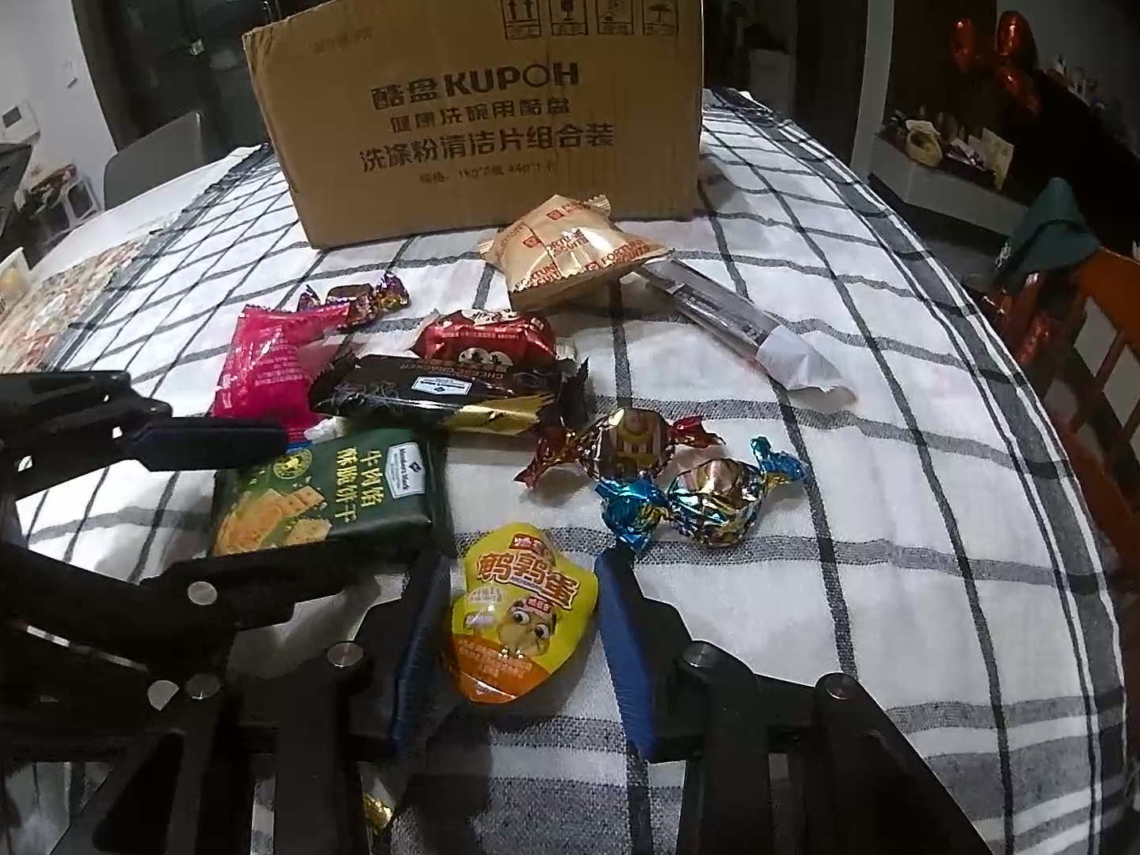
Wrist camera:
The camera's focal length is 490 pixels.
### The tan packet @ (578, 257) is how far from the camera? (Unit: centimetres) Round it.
Roughly 18 centimetres.

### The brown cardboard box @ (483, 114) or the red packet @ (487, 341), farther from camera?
The brown cardboard box.

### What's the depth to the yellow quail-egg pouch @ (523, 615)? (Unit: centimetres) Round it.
Somewhere near 11 centimetres.

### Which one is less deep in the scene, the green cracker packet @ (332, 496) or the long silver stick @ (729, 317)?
the green cracker packet

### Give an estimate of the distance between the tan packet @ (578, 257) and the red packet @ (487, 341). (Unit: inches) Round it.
About 2 inches.

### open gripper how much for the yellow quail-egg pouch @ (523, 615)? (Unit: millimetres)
That'd be about 33 millimetres.

